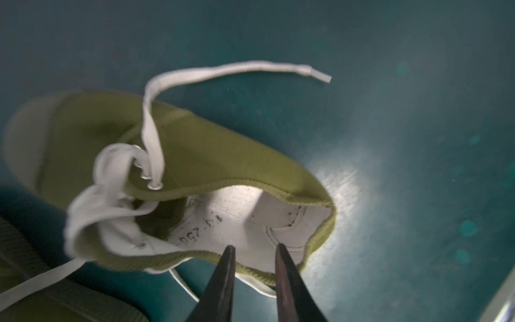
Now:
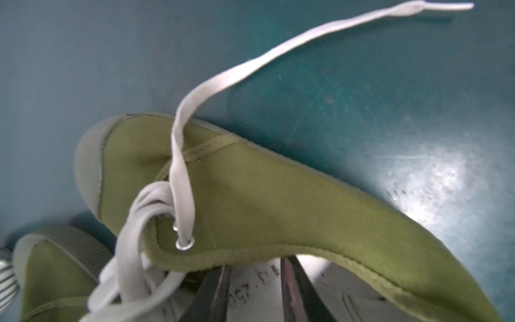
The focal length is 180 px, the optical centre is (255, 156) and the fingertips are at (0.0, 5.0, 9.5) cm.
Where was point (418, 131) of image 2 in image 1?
[304, 139]
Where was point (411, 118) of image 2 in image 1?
[302, 131]
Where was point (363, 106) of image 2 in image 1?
[278, 121]
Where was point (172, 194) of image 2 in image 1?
[146, 148]
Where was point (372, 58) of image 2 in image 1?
[285, 93]
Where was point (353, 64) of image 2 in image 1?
[274, 94]
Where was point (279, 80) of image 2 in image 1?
[226, 90]
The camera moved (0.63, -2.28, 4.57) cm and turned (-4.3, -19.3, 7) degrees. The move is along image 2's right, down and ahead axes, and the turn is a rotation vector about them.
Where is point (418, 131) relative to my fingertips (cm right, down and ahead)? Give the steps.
Same point in image 1: (304, 139)
Lens distortion: small
With the camera's turn undone = (304, 139) rotated by (4.3, 19.3, -7) degrees = (376, 110)
Shift in x = 376 - 418 = -42 px
Pixels from centre = 376 - 255 = 121 px
Depth = (focal length * move right - pixels from centre * move ahead) / shift = (180 * 0.63 - 121 * 4.57) / (-42) = (113.4 - 552.97) / (-42) = -439.57 / (-42) = 10.5 cm
Right of the camera = (x - centre x) * depth / focal length = (418 - 255) * 10.5 / 180 = 9.5 cm
Down from the camera = (y - centre y) * depth / focal length = (131 - 156) * 10.5 / 180 = -1.5 cm
Offset = (right, down, depth) - fingertips = (9.5, -1.5, 10.5) - (0.0, 5.0, 9.5) = (9.5, -6.5, 1.0) cm
Is that point where the fingertips would close? no
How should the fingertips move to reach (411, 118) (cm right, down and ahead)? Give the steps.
Same point in image 1: (302, 131)
Lens distortion: small
With the camera's turn undone = (302, 131) rotated by (4.3, 19.3, -7) degrees = (372, 101)
Shift in x = 372 - 411 = -39 px
Pixels from centre = 372 - 255 = 117 px
Depth = (focal length * move right - pixels from centre * move ahead) / shift = (180 * 0.63 - 117 * 4.57) / (-39) = (113.4 - 534.69) / (-39) = -421.29 / (-39) = 10.8 cm
Right of the camera ~ 9.4 cm
Down from the camera ~ -2.1 cm
Offset = (right, down, depth) - fingertips = (9.4, -2.1, 10.8) - (0.0, 5.0, 9.5) = (9.4, -7.1, 1.3) cm
Is that point where the fingertips would close? no
